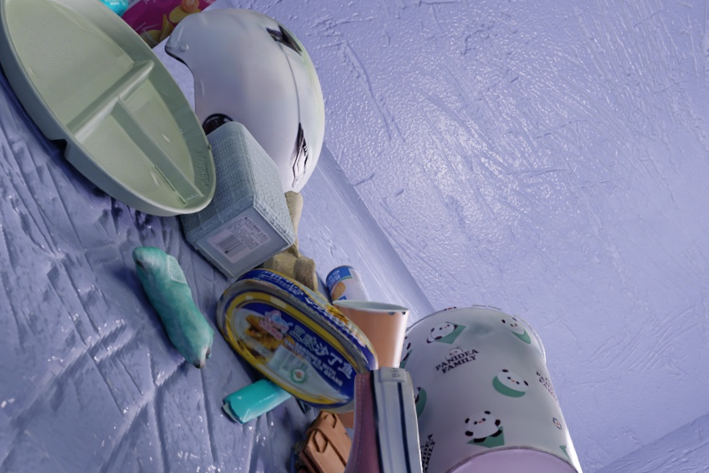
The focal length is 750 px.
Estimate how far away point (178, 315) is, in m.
0.52
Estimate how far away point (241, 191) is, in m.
0.67
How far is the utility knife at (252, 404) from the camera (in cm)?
60.4
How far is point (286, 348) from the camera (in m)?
0.61
